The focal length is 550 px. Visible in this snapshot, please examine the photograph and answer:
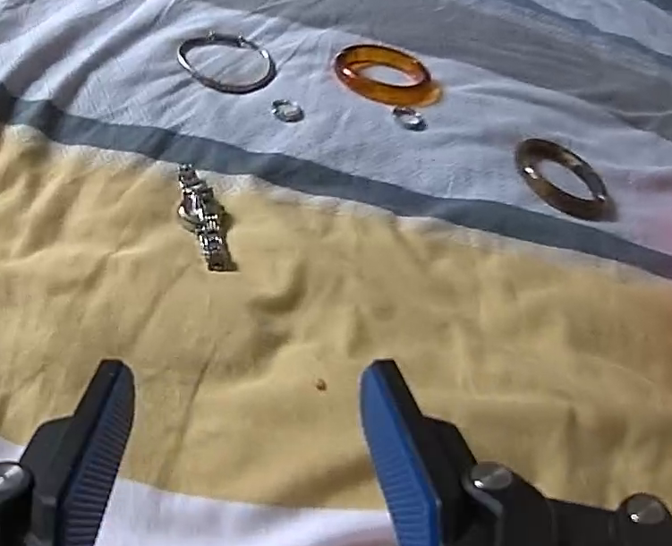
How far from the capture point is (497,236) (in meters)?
0.31

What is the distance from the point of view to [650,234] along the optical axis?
35.5cm

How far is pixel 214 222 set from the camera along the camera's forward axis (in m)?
0.27

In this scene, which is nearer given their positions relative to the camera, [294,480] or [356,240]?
[294,480]

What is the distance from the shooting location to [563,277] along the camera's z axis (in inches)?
11.89

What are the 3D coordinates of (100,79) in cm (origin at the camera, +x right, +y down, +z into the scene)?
(-15.4, -12.8, 32.3)

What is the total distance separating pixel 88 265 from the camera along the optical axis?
0.784 ft

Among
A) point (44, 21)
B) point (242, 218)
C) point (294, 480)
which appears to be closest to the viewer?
point (294, 480)

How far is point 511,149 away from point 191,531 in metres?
0.32

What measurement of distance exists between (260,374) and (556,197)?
0.23 metres

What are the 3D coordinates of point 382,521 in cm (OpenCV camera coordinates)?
(2.0, 9.3, 19.2)

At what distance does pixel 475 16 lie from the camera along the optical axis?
535 mm

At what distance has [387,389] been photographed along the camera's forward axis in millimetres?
111

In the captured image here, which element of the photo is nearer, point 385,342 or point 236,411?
point 236,411

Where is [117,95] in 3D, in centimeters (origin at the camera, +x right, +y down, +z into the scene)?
(-13.8, -11.3, 31.8)

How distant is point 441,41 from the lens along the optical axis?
1.534ft

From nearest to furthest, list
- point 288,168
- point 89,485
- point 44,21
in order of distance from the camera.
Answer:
point 89,485, point 288,168, point 44,21

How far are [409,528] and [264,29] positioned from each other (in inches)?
16.24

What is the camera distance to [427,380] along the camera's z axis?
0.23 meters

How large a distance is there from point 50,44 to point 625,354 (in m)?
0.43

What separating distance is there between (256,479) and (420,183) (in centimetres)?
20.3

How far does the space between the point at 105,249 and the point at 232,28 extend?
0.803 ft

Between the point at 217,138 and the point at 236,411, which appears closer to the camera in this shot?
the point at 236,411
